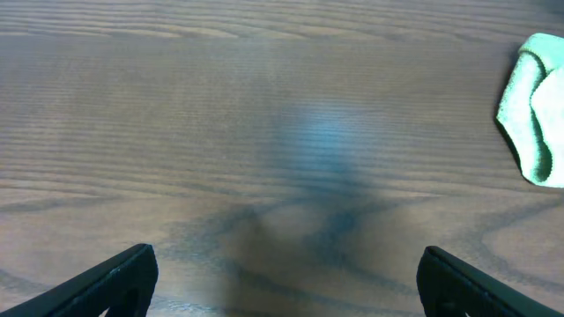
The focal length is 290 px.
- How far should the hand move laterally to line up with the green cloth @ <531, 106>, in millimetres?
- It's 226 millimetres right.
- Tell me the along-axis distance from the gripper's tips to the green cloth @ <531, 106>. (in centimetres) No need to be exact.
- Still 18 centimetres.
